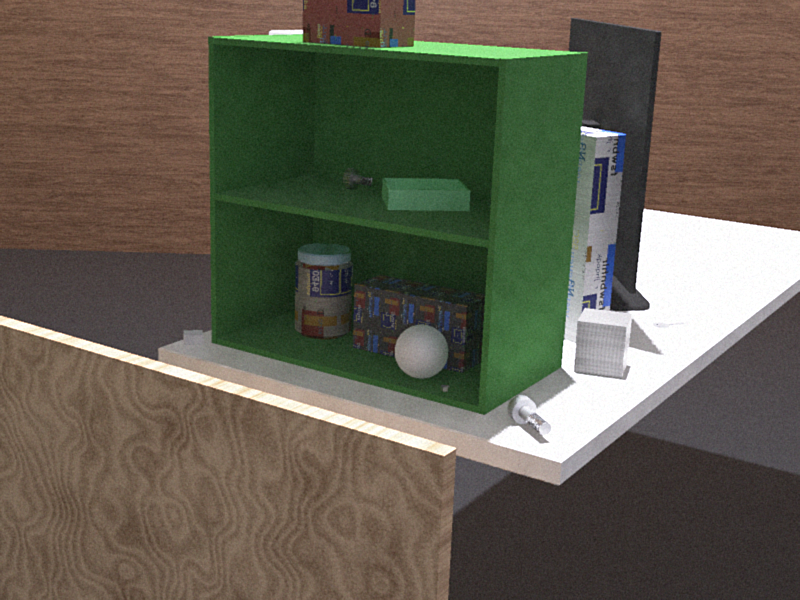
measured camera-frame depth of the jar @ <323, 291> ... 148cm
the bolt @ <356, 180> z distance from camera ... 149cm
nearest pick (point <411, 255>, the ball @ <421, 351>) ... the ball @ <421, 351>
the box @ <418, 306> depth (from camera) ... 141cm
